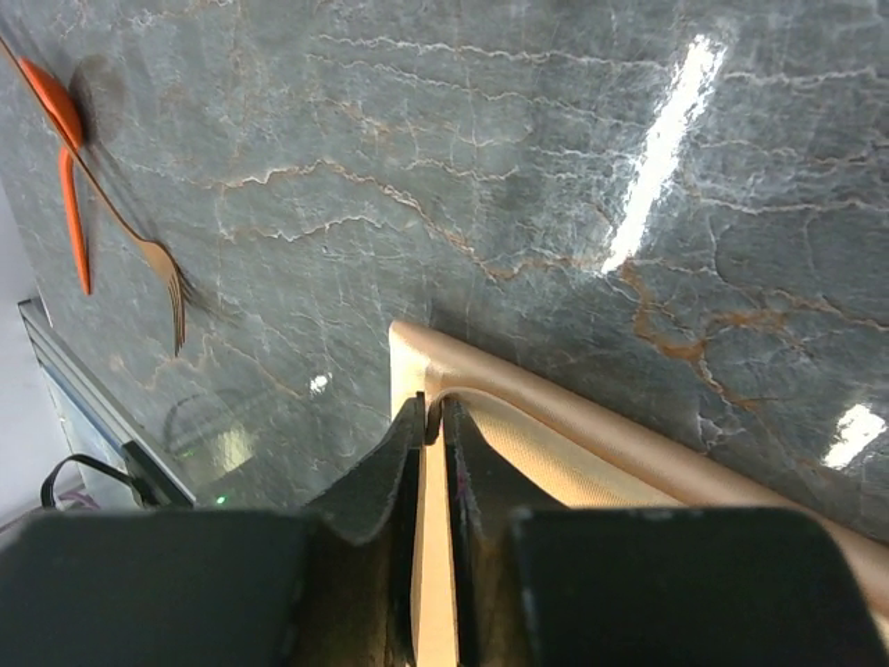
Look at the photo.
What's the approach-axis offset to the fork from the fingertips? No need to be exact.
5 inches
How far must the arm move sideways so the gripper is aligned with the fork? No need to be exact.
left by 6 inches
